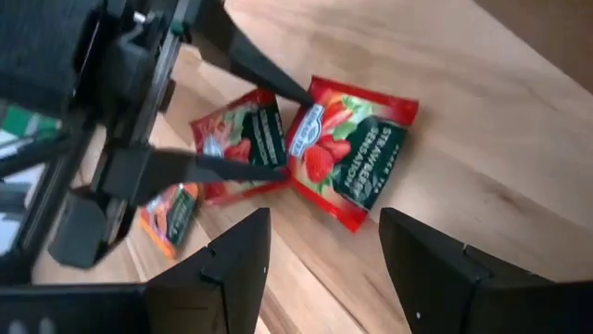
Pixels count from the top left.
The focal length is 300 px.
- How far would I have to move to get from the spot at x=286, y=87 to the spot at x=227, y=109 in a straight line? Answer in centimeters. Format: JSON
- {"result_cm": 5.9}
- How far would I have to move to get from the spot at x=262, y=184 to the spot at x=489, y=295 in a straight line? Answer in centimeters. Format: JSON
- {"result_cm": 14.6}
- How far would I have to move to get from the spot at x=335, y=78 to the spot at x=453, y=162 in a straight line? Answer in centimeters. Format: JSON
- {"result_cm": 7.9}
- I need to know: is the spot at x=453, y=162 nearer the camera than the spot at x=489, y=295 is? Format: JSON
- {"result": false}
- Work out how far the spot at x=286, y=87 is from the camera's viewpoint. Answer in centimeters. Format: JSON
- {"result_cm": 17.6}
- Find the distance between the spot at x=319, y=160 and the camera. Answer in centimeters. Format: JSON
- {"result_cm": 16.5}
